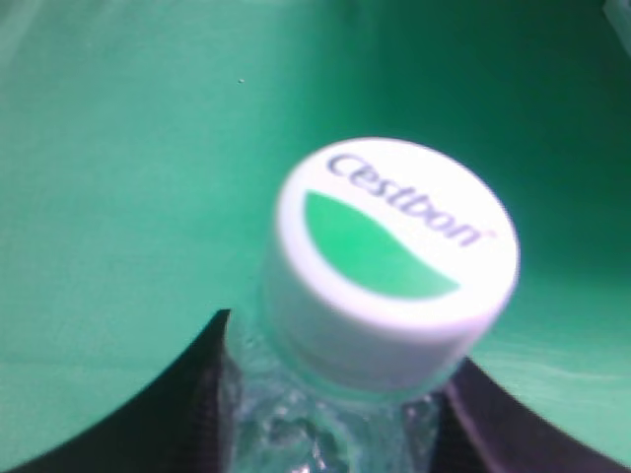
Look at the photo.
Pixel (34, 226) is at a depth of 10.5 in.
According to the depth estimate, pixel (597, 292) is 11.2 in from the camera.
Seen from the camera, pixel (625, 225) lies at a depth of 12.6 in.
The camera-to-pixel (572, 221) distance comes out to 12.5 in.
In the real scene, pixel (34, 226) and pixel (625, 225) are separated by 14.2 in, point to point.
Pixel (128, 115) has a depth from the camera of 12.9 in.
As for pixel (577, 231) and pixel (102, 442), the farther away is pixel (577, 231).
